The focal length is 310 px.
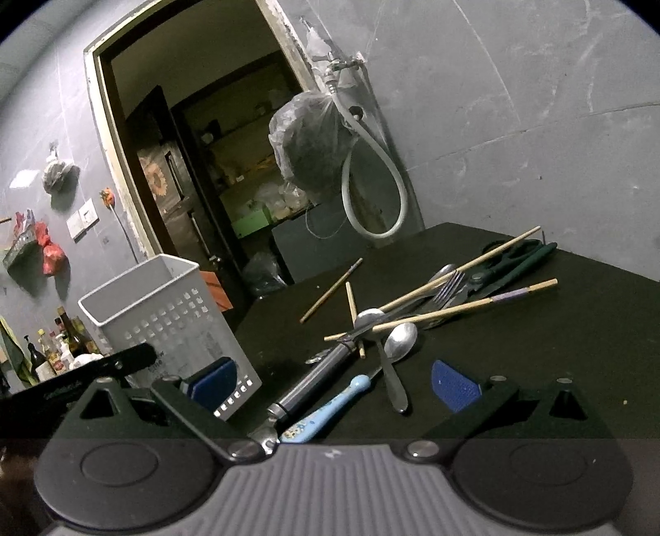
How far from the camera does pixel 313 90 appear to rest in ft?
2.26

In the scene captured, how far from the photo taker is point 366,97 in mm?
746

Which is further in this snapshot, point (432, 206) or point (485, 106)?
point (432, 206)

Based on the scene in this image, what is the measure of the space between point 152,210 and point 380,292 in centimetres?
96.6

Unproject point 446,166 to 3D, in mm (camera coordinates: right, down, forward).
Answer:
(216, -235, 532)

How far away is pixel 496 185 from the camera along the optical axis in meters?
0.39

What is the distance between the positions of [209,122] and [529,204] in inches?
90.94

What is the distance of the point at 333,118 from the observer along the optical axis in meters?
0.69

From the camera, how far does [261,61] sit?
173.0 cm

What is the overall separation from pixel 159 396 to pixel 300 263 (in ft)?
4.15

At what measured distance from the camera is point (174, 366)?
0.24 meters

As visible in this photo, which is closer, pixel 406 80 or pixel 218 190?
pixel 406 80

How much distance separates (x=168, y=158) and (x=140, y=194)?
801mm

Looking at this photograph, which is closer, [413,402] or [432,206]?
[413,402]

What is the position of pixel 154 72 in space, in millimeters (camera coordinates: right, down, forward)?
(-1149, -1375, 1335)

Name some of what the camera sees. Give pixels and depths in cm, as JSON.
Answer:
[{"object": "spoon", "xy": [395, 351], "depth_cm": 25.6}]

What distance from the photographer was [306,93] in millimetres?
675

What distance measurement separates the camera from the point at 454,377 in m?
0.11
